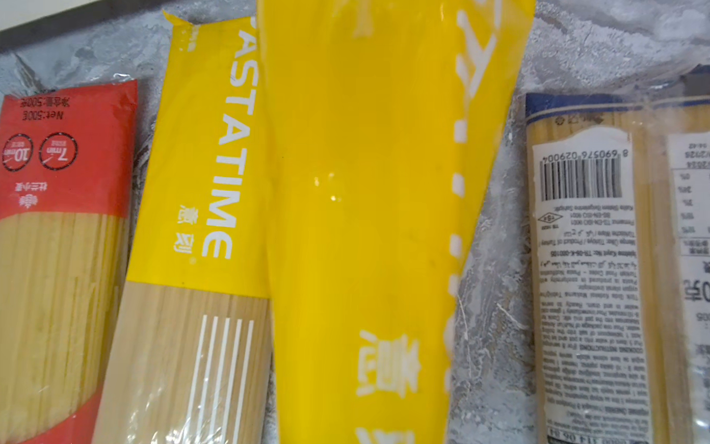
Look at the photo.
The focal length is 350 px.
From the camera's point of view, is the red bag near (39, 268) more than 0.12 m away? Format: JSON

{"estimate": true}

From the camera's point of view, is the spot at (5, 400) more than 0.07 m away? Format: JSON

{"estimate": true}

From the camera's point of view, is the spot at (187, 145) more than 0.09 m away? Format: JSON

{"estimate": true}

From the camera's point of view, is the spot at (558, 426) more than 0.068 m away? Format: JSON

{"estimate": true}

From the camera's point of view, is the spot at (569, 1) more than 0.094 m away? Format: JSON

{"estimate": true}

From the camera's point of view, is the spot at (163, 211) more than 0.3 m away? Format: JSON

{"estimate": false}

